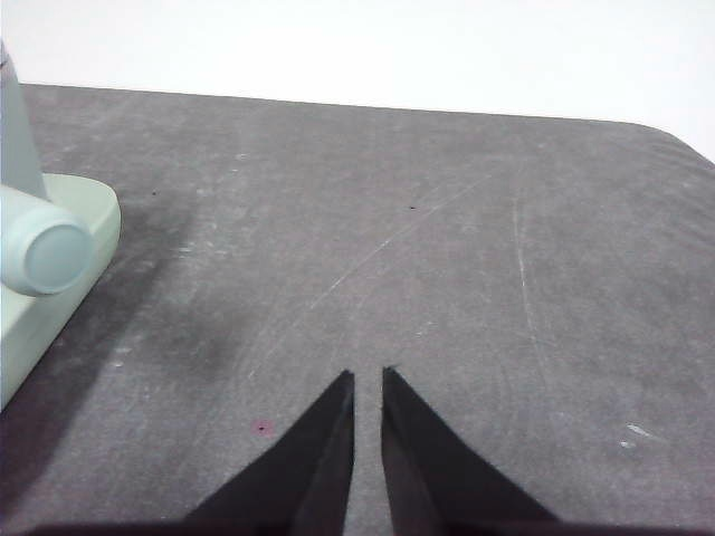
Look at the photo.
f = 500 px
From the camera's viewpoint, the farther of the spot at pixel (228, 458) and the spot at pixel (427, 239) is the spot at pixel (427, 239).
The z-distance from the camera to the spot at pixel (516, 61) is 66.2 cm.
The spot at pixel (321, 171) lies at roughly 50.4 cm from the camera.
Of the spot at pixel (156, 131) and the spot at pixel (148, 318), the camera is closer to the spot at pixel (148, 318).
The picture puts the spot at pixel (390, 127) at a depth of 62.9 cm.
A string stretched from the spot at pixel (516, 61) to the spot at pixel (228, 458) would measure 61.5 cm.
As the crow flies, the spot at pixel (390, 127) to the spot at pixel (321, 171) is 16.6 cm.
The distance of the spot at pixel (156, 131) from the spot at pixel (148, 318) is about 32.4 cm.
